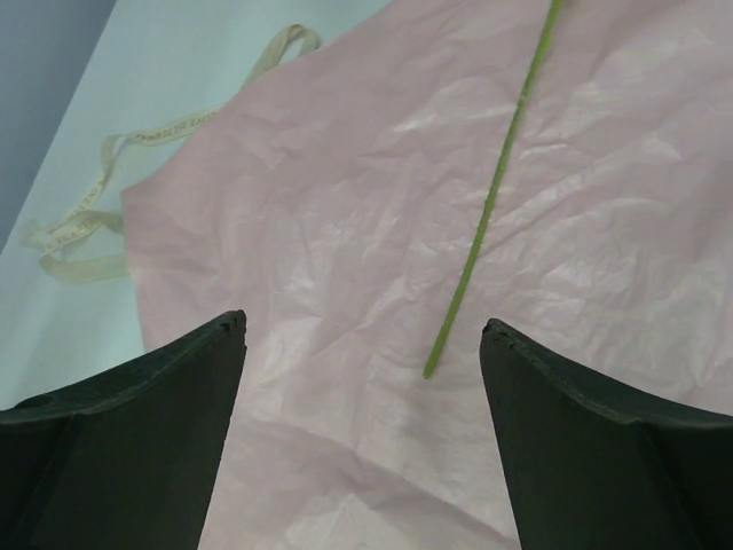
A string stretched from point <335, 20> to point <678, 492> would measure 19in.
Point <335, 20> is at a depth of 17in.
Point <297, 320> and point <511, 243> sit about 7in from each other.
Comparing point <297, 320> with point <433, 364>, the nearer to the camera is point <433, 364>.
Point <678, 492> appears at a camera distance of 2in.
